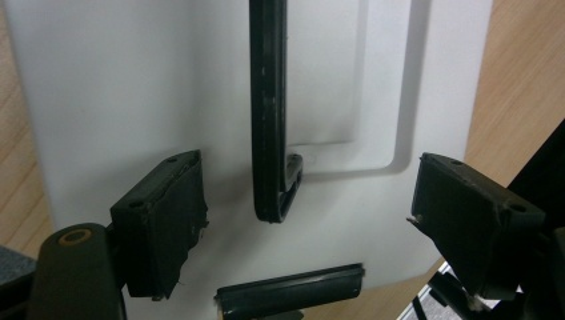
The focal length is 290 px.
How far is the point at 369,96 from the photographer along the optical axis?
122 millimetres

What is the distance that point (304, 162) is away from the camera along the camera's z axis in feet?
0.394

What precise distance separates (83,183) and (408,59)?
5.03 inches

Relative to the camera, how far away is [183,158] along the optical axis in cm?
8.5

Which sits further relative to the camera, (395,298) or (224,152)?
(395,298)

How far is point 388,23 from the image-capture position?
0.384 feet

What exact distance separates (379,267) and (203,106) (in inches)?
4.37

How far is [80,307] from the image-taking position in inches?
1.83

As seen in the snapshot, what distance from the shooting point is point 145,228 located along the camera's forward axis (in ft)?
0.199

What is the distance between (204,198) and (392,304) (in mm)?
160

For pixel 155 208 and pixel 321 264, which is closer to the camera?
pixel 155 208

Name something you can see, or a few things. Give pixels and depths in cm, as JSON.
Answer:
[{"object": "black latch", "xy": [291, 296], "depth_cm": 12.7}]

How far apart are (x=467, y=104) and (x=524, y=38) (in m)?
0.074

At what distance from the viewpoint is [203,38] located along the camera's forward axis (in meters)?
0.098

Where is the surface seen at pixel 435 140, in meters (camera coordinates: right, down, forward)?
(0.071, -0.009, 0.134)

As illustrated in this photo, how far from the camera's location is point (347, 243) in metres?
0.133

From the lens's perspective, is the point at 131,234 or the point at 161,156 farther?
the point at 161,156

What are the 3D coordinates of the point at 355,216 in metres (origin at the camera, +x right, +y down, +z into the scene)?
(0.033, 0.026, 0.131)
